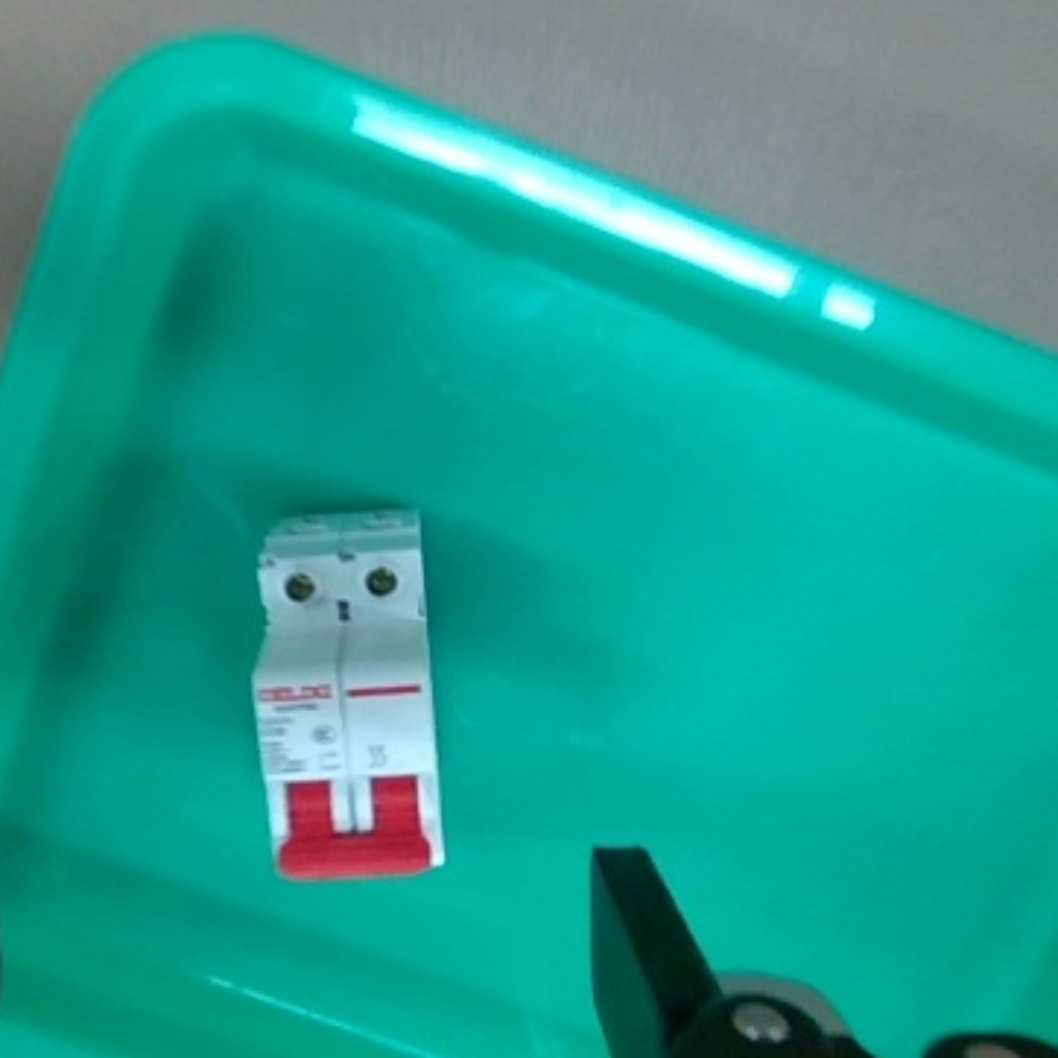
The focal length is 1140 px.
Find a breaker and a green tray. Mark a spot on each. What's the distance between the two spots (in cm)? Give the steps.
Breaker: at (352, 697), depth ≈ 23.0 cm
Green tray: at (828, 644), depth ≈ 29.1 cm
Offset across the image ≈ 12.2 cm
Depth offset = 29.1 − 23.0 = 6.1 cm
Straight-line distance = √(offset across the image² + depth offset²) = √(12.2² + 6.1²) = 13.6 cm
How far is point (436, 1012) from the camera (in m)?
0.319
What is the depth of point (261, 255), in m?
0.274
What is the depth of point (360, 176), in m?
0.257
